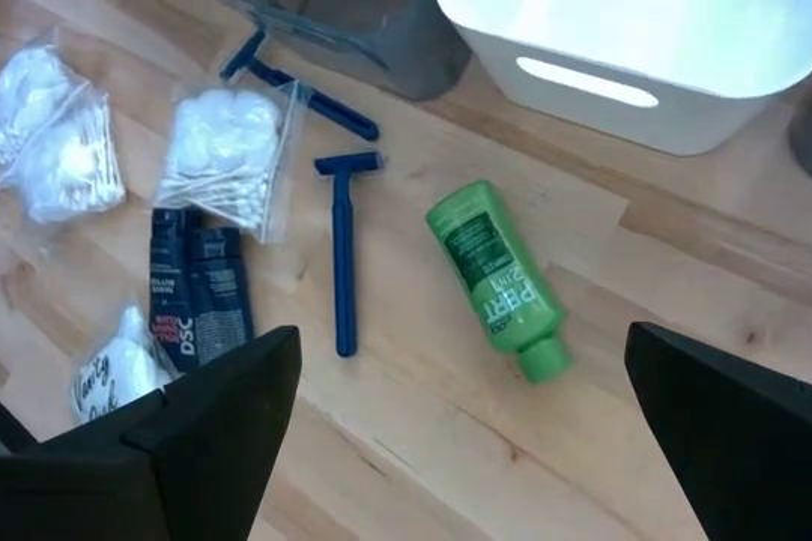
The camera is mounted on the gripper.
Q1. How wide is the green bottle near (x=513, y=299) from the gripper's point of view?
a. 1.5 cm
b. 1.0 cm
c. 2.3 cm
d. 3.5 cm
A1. d. 3.5 cm

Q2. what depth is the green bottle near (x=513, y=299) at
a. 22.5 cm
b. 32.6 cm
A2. a. 22.5 cm

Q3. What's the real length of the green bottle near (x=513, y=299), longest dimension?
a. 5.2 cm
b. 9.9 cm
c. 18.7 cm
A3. b. 9.9 cm

